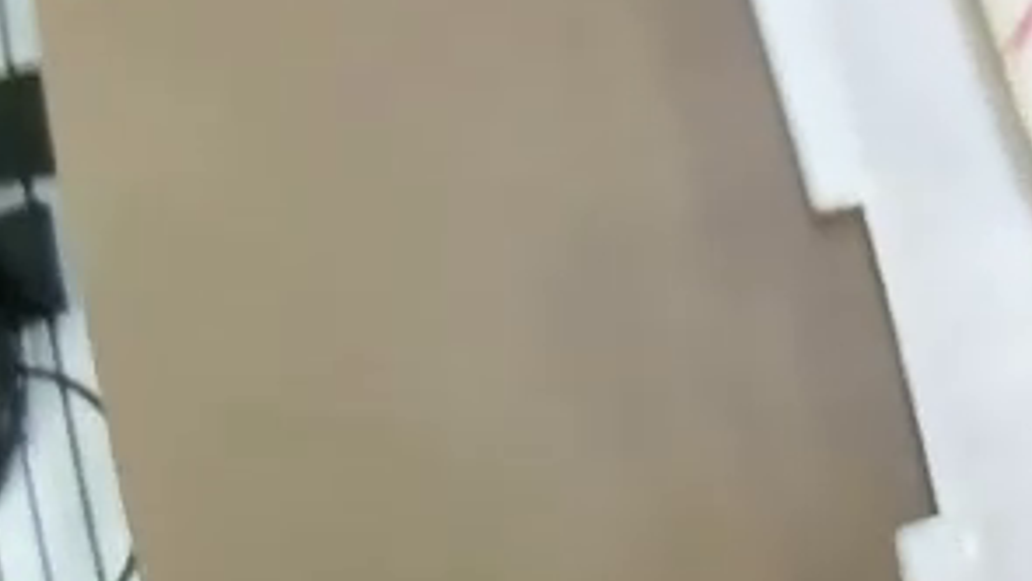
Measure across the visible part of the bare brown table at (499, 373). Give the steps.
True span ≈ 26.9 cm
Endpoints: (115, 455), (878, 293)
Span in pixels = √((878 - 115)² + (455 - 293)²) = 780 px
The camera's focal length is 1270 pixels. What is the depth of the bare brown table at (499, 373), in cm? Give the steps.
Depth = focal length · true span / span in pixels = 1270 · 26.9 / 780 = 43.8 cm
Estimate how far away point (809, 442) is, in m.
0.394
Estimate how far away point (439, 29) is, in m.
0.421
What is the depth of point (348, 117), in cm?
42.8
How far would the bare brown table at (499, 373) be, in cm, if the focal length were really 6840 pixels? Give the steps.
Depth = focal length · true span / span in pixels = 6840 · 26.9 / 780 = 235.9 cm
